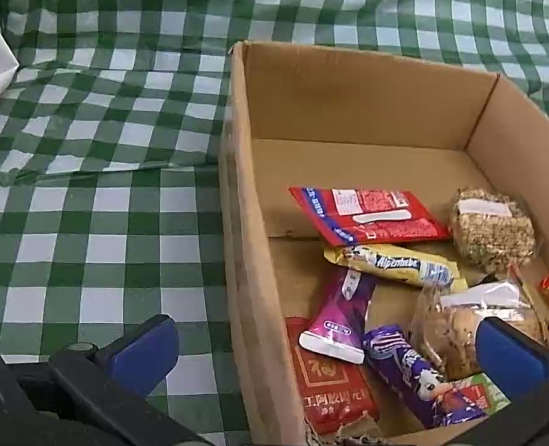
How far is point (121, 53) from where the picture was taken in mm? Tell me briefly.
Estimated at 570mm.
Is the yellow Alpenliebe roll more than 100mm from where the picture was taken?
Yep.
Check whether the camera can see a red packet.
Yep.
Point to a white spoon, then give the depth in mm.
I don't see any white spoon in this image.
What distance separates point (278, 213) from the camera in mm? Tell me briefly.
Somewhere near 374mm.
